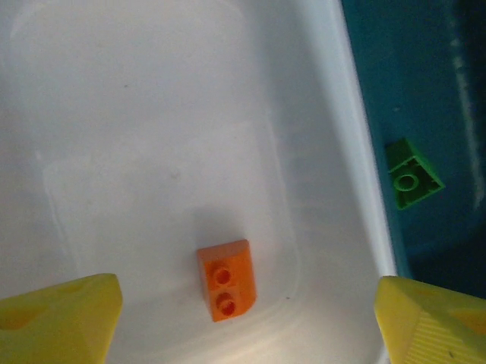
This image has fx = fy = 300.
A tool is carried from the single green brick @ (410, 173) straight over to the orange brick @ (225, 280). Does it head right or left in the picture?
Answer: left
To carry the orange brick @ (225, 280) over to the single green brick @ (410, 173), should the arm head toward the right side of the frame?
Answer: yes
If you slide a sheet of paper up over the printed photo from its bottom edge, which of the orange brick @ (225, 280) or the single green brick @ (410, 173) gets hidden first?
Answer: the orange brick
